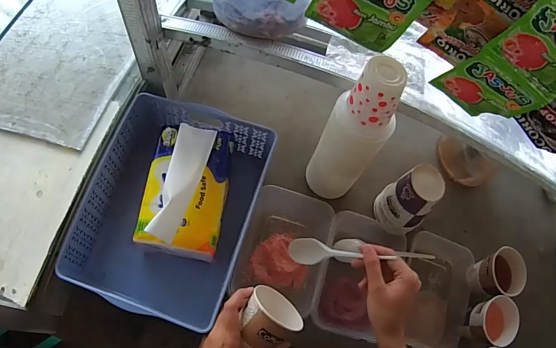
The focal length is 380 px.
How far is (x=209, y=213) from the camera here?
48.3cm

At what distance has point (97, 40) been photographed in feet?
1.78

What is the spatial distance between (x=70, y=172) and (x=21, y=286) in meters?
0.16

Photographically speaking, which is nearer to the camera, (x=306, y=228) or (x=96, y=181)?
(x=96, y=181)

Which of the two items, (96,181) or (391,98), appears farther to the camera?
(96,181)

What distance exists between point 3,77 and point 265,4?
1.407 feet

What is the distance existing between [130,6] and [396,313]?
44.8 cm

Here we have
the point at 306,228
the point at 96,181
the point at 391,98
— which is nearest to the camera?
the point at 391,98

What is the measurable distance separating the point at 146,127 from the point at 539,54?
0.50 metres

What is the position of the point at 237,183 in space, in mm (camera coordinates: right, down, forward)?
(-62, 14, 595)

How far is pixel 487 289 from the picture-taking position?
509 millimetres

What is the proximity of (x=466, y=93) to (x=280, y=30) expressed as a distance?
0.834 feet

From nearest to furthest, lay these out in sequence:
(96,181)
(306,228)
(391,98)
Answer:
(391,98), (96,181), (306,228)

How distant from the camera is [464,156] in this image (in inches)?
24.22

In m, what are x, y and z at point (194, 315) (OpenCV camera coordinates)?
(-0.108, 0.184, 0.468)

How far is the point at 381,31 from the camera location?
0.950ft

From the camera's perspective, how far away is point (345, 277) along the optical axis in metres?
0.53

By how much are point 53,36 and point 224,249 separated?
1.510ft

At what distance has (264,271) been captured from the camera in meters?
0.52

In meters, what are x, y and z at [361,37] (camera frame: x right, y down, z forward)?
(0.071, -0.115, 0.301)

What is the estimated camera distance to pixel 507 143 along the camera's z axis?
1.516ft

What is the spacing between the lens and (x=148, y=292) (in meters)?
0.48
